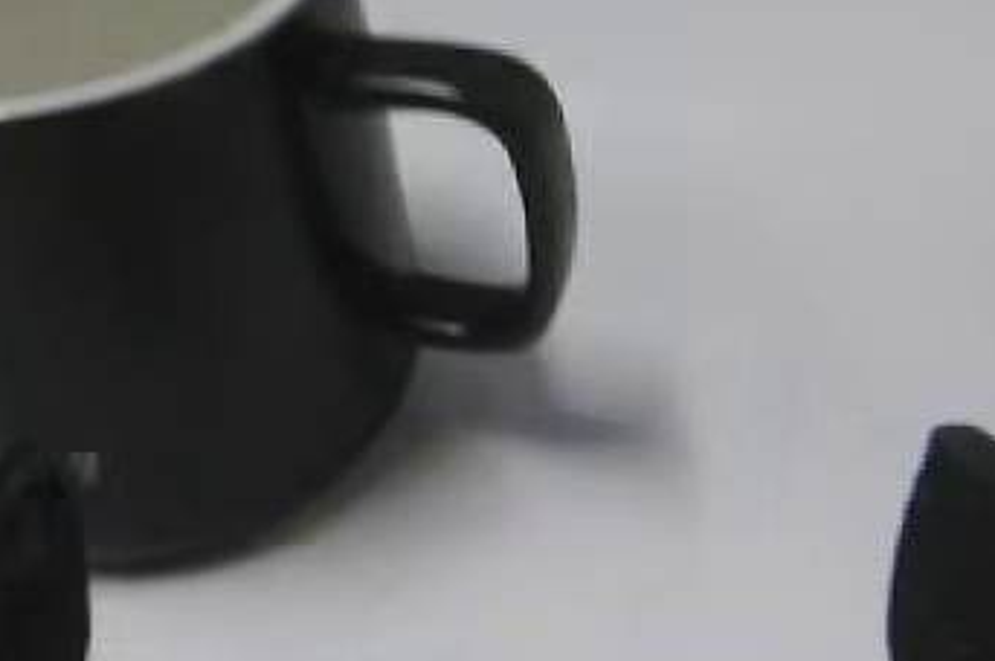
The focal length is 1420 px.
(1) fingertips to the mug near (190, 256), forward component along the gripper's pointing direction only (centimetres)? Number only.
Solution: 6.6
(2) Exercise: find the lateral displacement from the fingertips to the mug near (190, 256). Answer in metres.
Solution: left by 0.037
